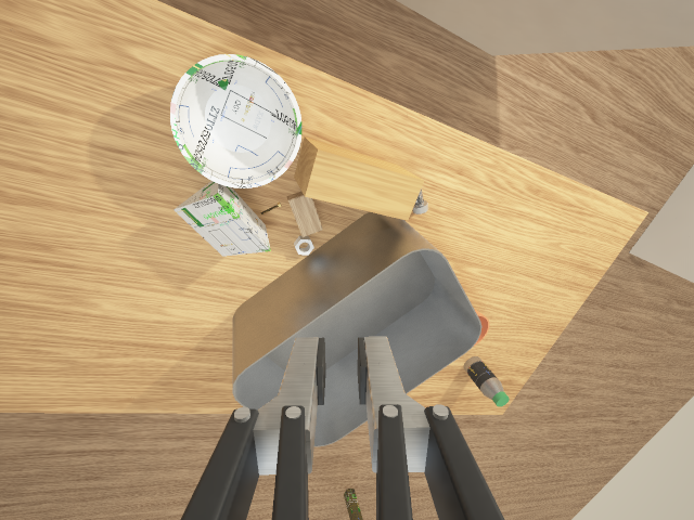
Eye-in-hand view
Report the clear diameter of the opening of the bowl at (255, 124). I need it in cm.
Around 13 centimeters.
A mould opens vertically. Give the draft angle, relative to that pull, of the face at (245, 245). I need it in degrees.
Around 42 degrees.
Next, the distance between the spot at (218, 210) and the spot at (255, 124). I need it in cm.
Around 12 centimeters.
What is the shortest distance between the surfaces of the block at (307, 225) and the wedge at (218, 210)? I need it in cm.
Around 4 centimeters.
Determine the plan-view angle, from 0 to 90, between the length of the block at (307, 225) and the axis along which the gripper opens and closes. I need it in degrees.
Around 74 degrees.
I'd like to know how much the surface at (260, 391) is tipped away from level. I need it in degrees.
Around 90 degrees.
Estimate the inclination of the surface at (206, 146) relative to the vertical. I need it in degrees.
Around 32 degrees.
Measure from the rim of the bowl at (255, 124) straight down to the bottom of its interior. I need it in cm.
Around 6 centimeters.
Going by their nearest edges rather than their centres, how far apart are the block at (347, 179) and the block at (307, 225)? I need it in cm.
Around 1 centimeter.
